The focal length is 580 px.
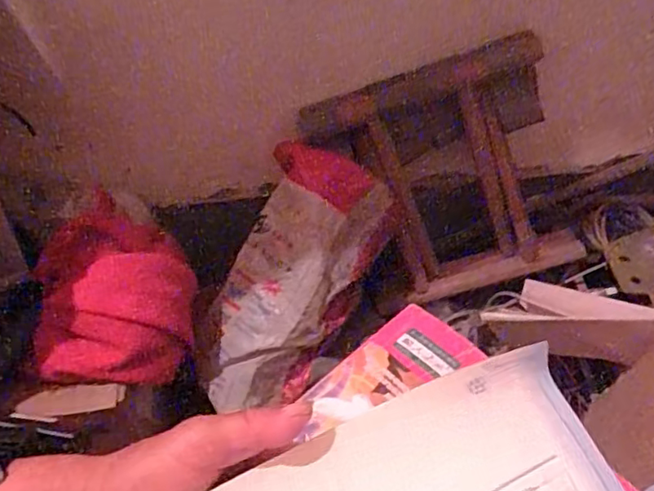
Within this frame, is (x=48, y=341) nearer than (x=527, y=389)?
No

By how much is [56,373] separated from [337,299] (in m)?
0.306

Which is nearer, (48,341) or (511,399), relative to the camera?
(511,399)

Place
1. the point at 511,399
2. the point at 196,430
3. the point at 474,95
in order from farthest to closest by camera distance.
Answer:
1. the point at 474,95
2. the point at 511,399
3. the point at 196,430

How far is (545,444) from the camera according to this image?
32.4 cm

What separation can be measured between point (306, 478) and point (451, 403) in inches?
3.56

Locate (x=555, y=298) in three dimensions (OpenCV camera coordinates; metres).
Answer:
(0.267, 0.062, 0.681)

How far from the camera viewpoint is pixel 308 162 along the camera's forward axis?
2.327 feet

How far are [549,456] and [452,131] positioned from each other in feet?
1.503

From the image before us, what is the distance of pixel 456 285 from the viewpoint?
0.784 meters

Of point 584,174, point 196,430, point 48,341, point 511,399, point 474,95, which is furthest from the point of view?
point 584,174

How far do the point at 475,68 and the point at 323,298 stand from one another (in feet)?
1.019

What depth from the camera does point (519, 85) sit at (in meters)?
0.665

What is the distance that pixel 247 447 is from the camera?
0.277 meters

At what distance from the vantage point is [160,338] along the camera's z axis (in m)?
0.599

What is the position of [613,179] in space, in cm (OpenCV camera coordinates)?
(39.7, -9.2, 80.7)

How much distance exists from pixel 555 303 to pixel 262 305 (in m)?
0.342

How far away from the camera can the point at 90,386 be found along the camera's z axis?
0.586m

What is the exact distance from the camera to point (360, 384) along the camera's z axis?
38.1cm

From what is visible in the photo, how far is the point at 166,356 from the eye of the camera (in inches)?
23.74

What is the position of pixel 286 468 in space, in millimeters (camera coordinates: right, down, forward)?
(-20, 113, 294)

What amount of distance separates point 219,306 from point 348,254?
0.553 feet

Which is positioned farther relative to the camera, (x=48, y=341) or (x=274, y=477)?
(x=48, y=341)
